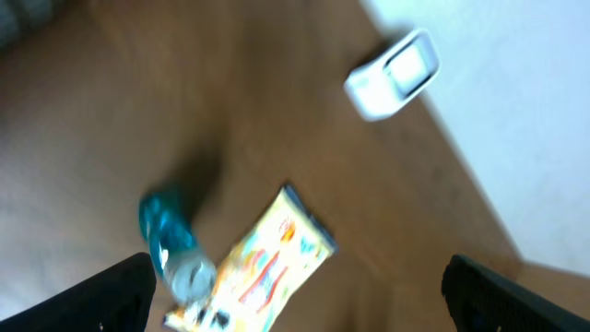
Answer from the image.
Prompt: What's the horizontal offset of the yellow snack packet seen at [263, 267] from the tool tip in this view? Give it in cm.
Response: 4.4 cm left.

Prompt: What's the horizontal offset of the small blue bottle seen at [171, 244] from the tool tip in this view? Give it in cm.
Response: 10.3 cm left.

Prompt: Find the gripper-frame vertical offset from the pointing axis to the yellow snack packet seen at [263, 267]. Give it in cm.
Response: 22.2 cm down.

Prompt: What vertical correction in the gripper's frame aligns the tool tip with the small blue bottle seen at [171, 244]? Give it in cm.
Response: 9.4 cm down.

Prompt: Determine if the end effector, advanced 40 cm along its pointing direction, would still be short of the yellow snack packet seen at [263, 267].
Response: No.

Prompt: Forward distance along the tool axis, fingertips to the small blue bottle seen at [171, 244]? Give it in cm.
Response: 12.1 cm.

